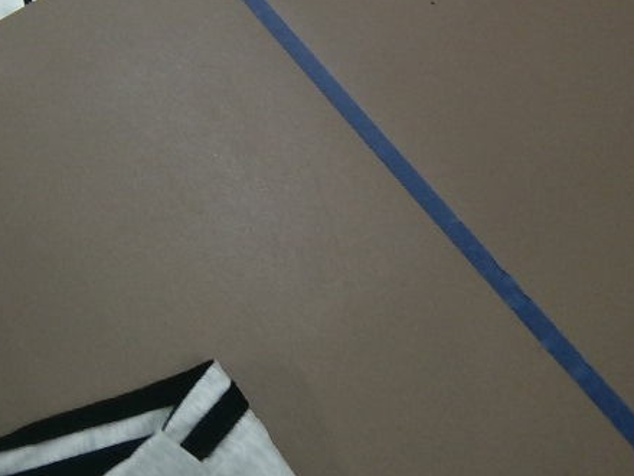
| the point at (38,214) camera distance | 0.316 m. |
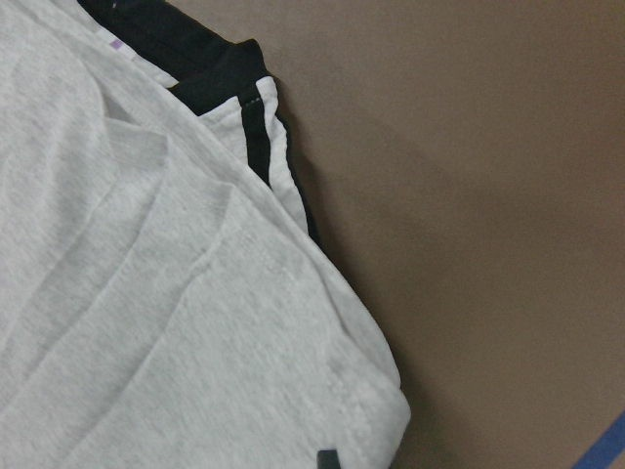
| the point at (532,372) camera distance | 0.191 m. |
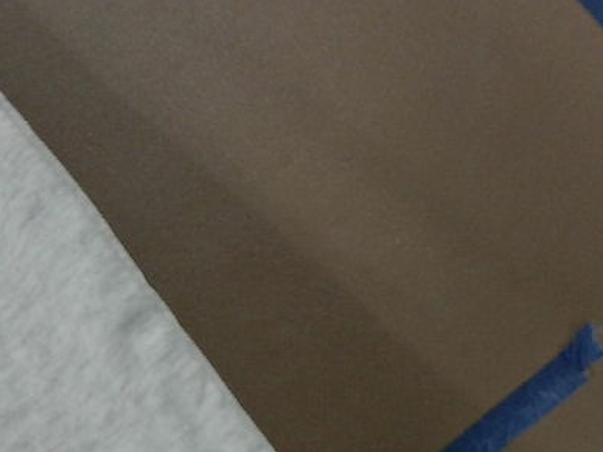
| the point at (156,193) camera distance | 0.208 m. |
